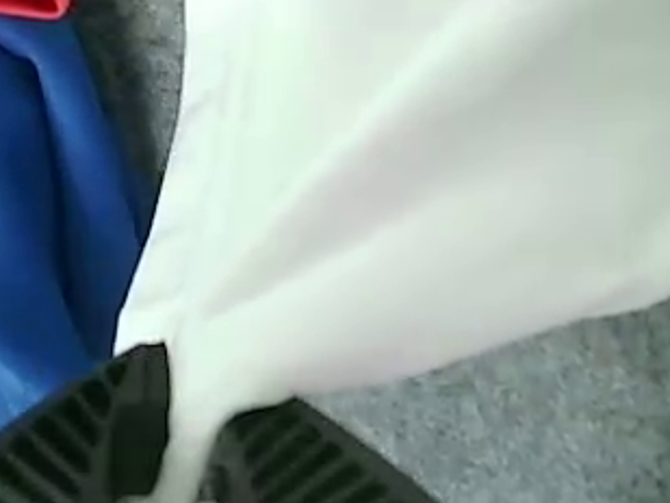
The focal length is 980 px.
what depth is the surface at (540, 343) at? 9.3 inches.
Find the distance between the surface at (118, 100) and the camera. 9.2 inches.
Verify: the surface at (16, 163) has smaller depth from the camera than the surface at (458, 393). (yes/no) Yes.
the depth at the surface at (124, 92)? 9.1 inches.
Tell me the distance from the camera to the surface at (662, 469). 9.5 inches.
